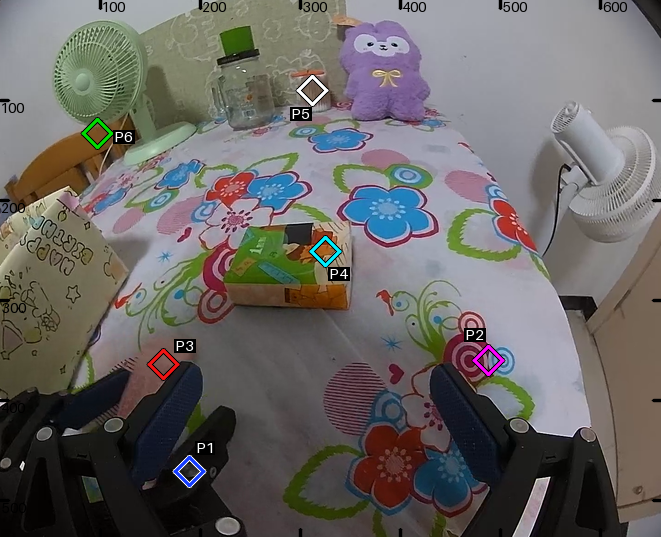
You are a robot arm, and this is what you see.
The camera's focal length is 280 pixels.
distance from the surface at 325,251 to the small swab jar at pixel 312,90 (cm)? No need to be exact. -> about 41 cm
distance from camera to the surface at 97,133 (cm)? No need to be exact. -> about 50 cm
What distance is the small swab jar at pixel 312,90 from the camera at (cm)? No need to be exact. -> about 43 cm
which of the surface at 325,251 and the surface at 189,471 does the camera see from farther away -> the surface at 325,251
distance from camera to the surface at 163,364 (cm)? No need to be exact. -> about 13 cm
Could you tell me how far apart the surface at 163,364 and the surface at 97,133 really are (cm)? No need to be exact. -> about 77 cm
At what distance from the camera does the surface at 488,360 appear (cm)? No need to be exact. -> about 13 cm
